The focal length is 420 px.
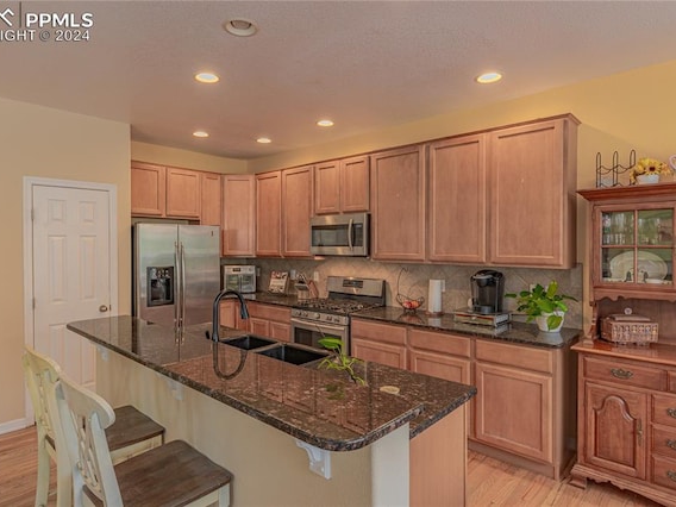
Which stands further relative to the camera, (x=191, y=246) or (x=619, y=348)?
(x=191, y=246)

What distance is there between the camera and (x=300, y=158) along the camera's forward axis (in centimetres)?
508

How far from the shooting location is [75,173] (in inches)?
145

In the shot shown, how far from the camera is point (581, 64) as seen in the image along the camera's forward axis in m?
2.76

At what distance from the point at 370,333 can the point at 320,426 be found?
2.54 meters

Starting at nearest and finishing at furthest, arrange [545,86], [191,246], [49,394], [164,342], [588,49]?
[49,394] < [164,342] < [588,49] < [545,86] < [191,246]

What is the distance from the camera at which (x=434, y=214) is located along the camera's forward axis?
3516 millimetres

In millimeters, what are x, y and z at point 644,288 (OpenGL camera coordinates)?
(1855, -213, -2598)

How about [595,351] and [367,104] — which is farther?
[367,104]

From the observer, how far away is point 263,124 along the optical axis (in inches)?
158

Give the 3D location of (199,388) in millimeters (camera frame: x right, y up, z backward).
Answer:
(-483, -470, -1441)

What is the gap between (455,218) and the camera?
340 cm

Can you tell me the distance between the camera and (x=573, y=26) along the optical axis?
227 centimetres

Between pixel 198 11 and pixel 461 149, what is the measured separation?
217cm

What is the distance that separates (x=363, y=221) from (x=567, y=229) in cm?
174

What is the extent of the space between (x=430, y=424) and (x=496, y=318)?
75.6 inches

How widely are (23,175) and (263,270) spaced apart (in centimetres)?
285

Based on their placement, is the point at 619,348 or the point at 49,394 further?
the point at 619,348

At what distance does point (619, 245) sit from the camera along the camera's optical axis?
106 inches

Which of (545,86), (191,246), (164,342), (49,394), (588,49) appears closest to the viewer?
(49,394)

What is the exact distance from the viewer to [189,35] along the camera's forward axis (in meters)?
2.27

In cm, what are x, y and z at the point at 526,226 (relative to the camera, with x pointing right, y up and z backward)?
(134, 19, -303)

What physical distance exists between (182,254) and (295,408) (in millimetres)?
3458
